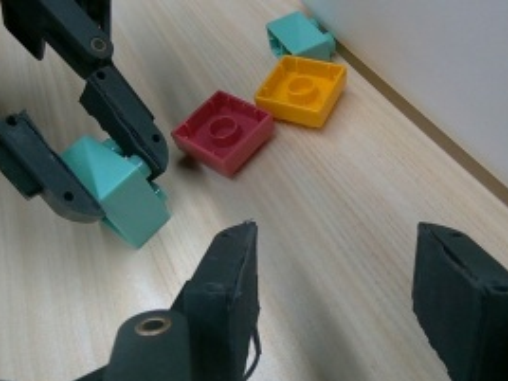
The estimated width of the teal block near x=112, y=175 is 2.1 centimeters.
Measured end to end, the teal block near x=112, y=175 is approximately 4.3 centimeters.
